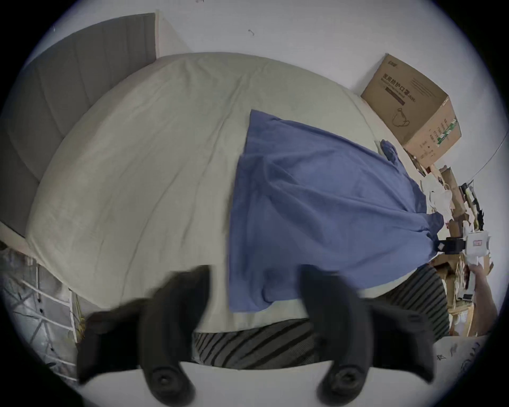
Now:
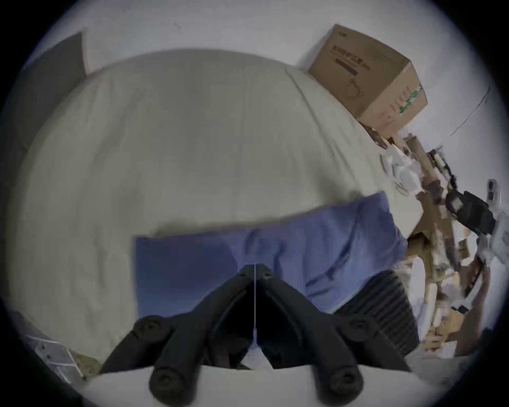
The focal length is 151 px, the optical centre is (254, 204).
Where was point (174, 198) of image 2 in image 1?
[305, 174]
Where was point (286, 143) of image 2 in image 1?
[362, 158]
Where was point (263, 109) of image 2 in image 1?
[343, 130]
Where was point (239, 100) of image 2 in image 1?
[326, 118]
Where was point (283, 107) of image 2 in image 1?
[354, 131]
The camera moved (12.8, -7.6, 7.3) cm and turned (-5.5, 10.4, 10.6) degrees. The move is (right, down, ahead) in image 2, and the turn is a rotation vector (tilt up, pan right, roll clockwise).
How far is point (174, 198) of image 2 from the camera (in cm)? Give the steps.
Match in image 1: (305, 174)
Lens distortion: too large to triangulate
Depth ≈ 16.9 cm
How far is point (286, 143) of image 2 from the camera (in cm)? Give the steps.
Match in image 1: (362, 158)
Lens distortion: too large to triangulate
Depth ≈ 27.0 cm
